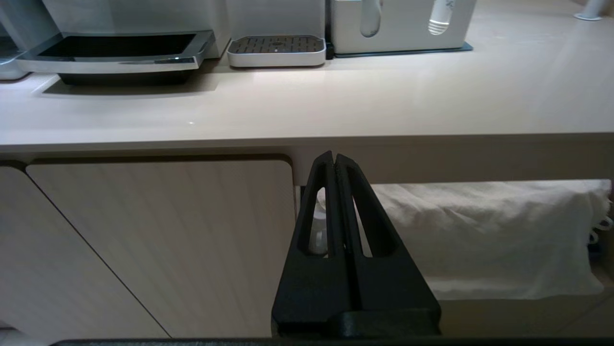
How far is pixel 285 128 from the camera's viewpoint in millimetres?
452

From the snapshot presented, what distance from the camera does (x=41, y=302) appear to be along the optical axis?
0.779 m

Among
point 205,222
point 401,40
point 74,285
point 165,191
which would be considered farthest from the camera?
point 74,285

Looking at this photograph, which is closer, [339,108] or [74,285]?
[339,108]

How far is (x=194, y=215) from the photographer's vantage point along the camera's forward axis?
21.29 inches

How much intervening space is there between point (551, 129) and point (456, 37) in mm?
291

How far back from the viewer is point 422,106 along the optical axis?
490 millimetres

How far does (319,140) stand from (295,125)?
45 mm

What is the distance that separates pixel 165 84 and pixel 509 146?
571mm

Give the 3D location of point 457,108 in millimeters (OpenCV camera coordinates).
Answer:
(236, -109, 486)

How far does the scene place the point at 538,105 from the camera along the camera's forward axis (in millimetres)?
488

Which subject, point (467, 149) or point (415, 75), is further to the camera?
point (415, 75)

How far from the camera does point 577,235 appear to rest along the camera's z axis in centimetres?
74.4

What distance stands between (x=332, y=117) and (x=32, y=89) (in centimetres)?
53.7

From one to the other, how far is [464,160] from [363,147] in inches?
6.26

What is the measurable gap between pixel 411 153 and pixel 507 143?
136 millimetres

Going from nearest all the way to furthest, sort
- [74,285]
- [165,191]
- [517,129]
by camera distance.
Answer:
[517,129]
[165,191]
[74,285]

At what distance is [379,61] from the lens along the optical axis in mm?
615

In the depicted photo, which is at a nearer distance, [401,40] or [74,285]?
[401,40]

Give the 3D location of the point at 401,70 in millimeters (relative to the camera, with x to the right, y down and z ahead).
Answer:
(177, -200, 582)

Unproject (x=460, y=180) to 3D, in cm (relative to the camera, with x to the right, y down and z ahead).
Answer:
(24.7, 0.3, 50.1)

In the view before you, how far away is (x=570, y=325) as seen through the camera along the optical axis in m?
0.951

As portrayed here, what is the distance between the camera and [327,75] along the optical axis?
0.574 m
